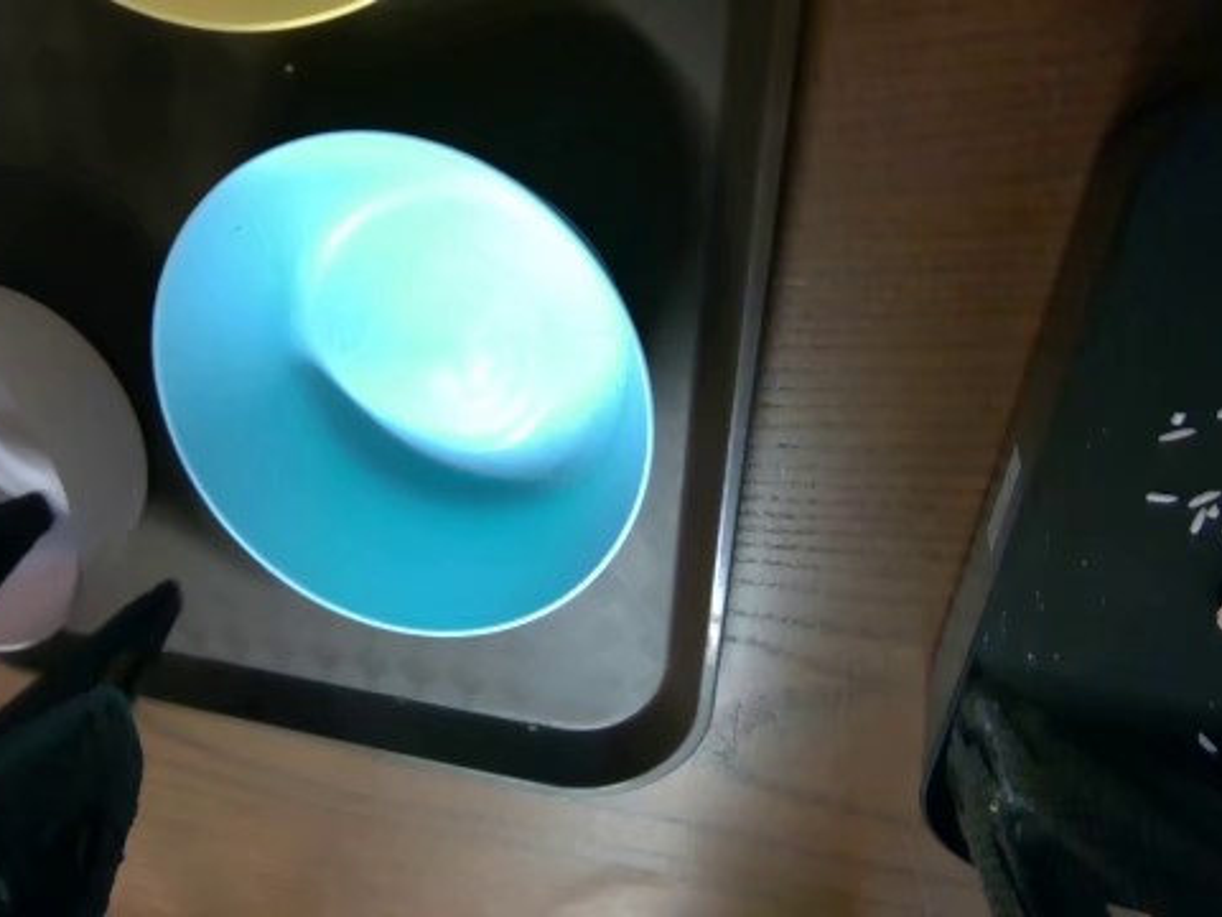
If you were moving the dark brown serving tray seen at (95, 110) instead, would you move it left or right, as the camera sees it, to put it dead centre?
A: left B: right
B
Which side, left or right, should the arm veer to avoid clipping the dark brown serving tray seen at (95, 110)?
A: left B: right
B
